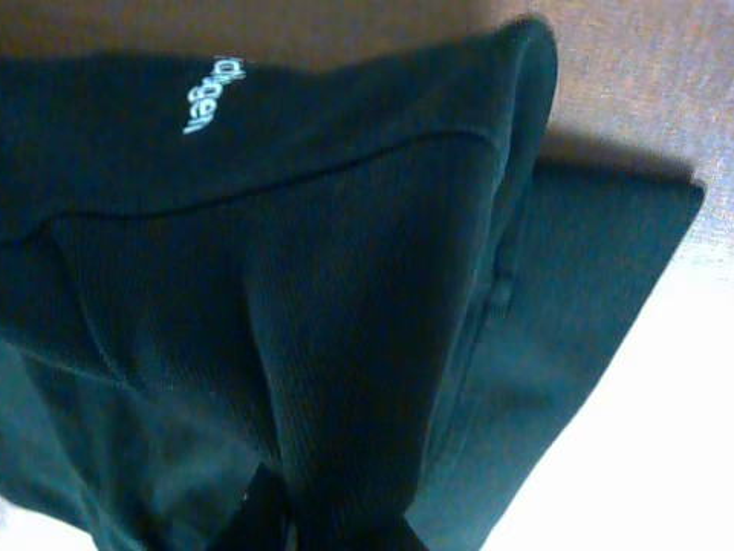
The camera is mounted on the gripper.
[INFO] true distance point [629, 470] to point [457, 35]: 193 mm
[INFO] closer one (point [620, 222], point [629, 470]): point [620, 222]
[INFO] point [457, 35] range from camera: 181 mm
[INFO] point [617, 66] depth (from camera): 175 mm
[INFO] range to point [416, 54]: 183 mm
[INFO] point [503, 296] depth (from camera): 187 mm
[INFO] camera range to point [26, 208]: 198 mm
